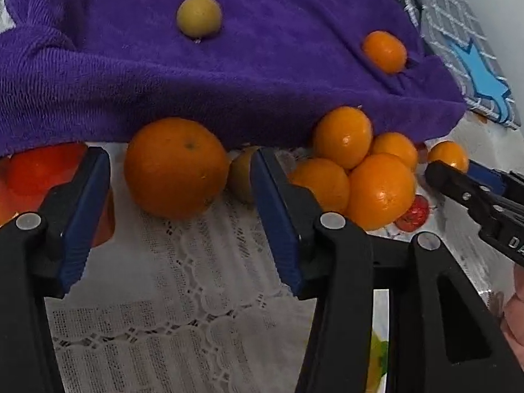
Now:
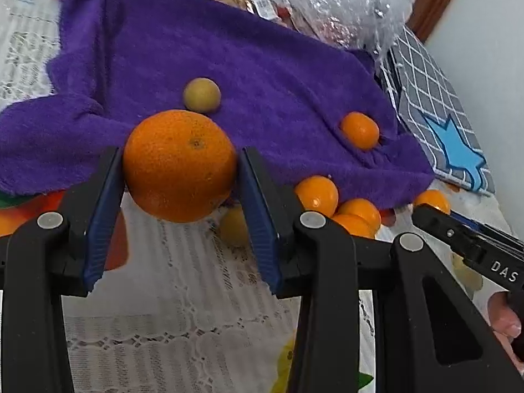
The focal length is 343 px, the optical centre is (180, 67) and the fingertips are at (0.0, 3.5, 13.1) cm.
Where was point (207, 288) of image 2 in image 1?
[218, 259]
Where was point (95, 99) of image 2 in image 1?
[59, 29]
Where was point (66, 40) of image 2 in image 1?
out of view
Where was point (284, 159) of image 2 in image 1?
[303, 86]
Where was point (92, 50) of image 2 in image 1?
out of view
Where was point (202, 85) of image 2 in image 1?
[199, 4]
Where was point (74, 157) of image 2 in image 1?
[38, 107]
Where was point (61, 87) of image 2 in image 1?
[22, 20]
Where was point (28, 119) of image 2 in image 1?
out of view
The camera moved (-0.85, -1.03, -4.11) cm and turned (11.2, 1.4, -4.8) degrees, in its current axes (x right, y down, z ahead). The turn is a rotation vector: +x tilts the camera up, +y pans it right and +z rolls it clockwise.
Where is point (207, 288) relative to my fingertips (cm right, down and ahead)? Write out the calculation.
Same point in image 1: (218, 259)
Lens distortion: too large to triangulate
Estimated depth: about 14.9 cm
Right of the camera: about 1.4 cm
Down from the camera: about 11.3 cm
Offset = (right, down, depth) - fingertips = (1.4, 11.3, 14.9) - (0.0, 3.5, 13.1) = (1.4, 7.8, 1.8) cm
Between the fingers? no
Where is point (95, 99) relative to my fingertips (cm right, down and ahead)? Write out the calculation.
Same point in image 1: (59, 29)
Lens distortion: small
Corrected for the turn = (59, 29) rotated by (-11.2, -1.4, 4.8) degrees = (51, 86)
Disparity in x = 51 - 95 = -44 px
Pixels from centre = 51 - 180 = -129 px
Depth = (focal length * move right - pixels from centre * move ahead) / disparity = (343 * (-0.85) - (-129) * (-4.11)) / (-44) = (-291.55 - 530.19) / (-44) = -821.74 / (-44) = 18.7 cm
Right of the camera: about -4.8 cm
Down from the camera: about 1.8 cm
Offset = (right, down, depth) - fingertips = (-4.8, 1.8, 18.7) - (0.0, 3.5, 13.1) = (-4.8, -1.7, 5.6) cm
Between the fingers? no
